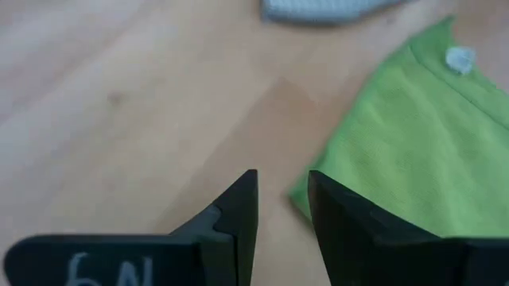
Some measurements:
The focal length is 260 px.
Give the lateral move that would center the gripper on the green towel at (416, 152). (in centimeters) 10.4 cm right
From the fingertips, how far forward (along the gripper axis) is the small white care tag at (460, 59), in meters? 0.143 m
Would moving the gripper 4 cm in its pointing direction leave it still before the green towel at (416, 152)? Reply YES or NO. YES
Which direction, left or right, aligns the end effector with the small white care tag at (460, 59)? Right
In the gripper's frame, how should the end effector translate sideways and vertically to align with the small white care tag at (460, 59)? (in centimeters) 17.0 cm right, 4.5 cm up
